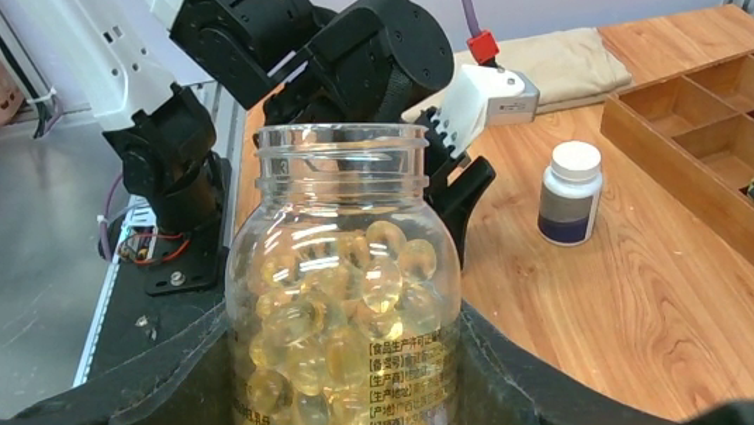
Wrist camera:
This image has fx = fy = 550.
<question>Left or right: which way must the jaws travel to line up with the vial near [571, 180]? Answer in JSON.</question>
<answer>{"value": "right"}</answer>
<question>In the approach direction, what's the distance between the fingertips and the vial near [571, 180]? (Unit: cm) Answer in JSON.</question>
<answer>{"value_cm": 24.8}</answer>
